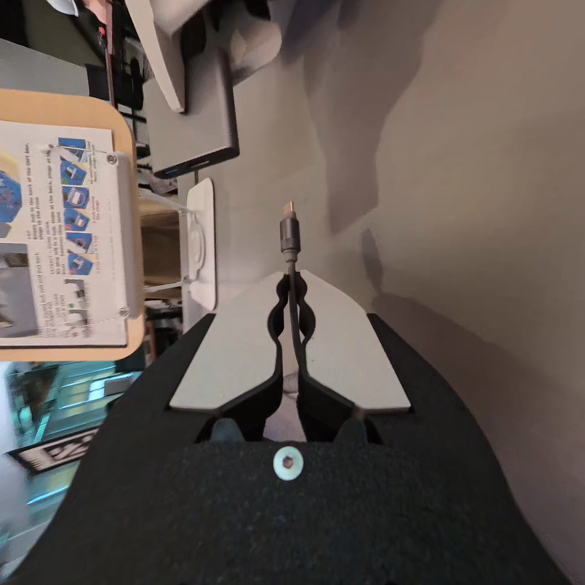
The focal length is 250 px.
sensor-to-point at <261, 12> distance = 0.149 m
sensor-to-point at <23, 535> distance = 4.034 m
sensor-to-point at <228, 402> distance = 0.064 m
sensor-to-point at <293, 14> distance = 0.208 m
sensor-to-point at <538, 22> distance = 0.094 m
